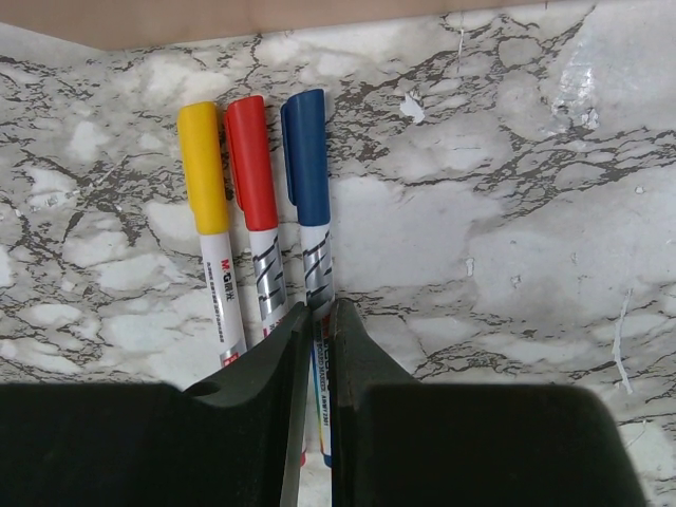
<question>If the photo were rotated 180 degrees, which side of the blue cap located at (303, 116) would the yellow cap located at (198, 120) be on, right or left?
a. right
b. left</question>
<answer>a</answer>
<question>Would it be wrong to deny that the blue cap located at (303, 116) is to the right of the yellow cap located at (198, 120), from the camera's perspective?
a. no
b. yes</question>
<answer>b</answer>
